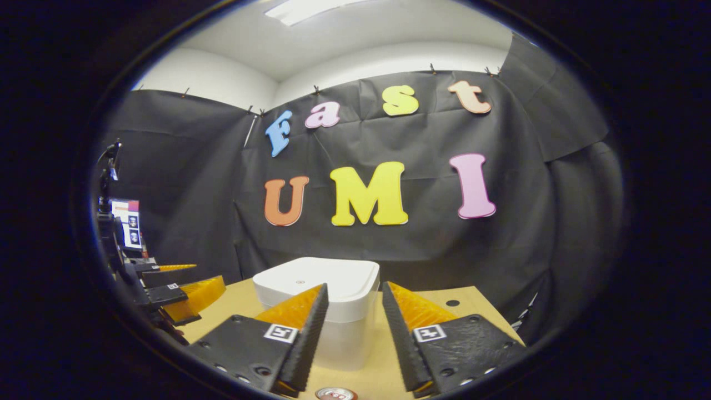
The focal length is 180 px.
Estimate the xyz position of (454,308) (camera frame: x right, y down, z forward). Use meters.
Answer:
(0.357, 0.426, 0.468)

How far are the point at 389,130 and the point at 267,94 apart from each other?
170.6 cm

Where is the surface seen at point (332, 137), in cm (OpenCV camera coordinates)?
(-13.0, -41.5, 86.0)

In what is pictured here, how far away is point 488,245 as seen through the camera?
557 mm

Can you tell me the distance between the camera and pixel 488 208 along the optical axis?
0.554 metres

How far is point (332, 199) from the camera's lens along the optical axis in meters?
0.830

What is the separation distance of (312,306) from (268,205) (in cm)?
98.5

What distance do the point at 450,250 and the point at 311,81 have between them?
201.3 centimetres

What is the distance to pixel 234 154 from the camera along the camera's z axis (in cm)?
101.5

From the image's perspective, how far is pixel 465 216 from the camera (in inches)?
23.38

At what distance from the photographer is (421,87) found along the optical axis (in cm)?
69.8

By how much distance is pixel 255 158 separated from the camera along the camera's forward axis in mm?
1043

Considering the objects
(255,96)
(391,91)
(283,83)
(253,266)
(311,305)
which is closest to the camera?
(311,305)

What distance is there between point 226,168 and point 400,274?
131.1cm

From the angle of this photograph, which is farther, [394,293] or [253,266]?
[253,266]

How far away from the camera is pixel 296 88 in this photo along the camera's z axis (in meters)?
1.405

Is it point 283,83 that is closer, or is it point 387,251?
point 387,251
